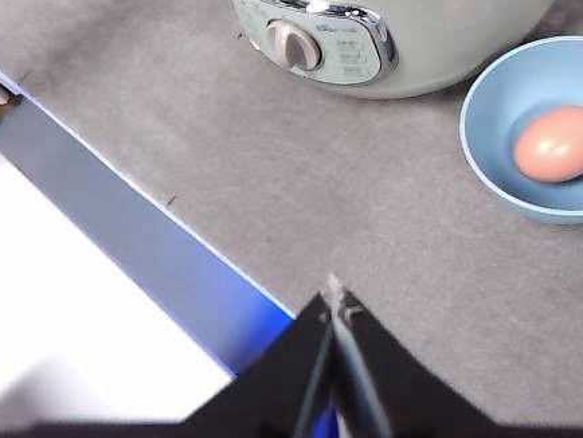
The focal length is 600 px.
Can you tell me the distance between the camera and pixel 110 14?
56.8 centimetres

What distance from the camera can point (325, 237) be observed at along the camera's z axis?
0.415 m

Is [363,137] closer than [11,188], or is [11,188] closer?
[363,137]

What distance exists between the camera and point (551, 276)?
0.359m

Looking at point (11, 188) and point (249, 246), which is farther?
point (11, 188)

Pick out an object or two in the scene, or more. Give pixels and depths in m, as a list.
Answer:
- egg [563, 143]: 0.349 m
- plate [495, 168]: 0.375 m

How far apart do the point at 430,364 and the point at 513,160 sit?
0.141 meters

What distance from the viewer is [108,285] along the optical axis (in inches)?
18.05

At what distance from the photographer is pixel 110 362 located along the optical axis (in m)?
0.433

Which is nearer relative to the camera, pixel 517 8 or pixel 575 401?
pixel 575 401

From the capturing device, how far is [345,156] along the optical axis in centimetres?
43.4

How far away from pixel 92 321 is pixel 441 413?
15.93 inches

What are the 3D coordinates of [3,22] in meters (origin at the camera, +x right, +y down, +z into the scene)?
(-0.280, -0.193, 0.608)

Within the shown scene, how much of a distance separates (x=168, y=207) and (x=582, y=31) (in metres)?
0.328

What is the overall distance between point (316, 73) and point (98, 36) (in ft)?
0.862

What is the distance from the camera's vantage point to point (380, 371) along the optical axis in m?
0.094

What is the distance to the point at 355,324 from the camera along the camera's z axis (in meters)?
0.112

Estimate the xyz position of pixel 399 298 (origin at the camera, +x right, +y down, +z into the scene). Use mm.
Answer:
(69, 51, 382)
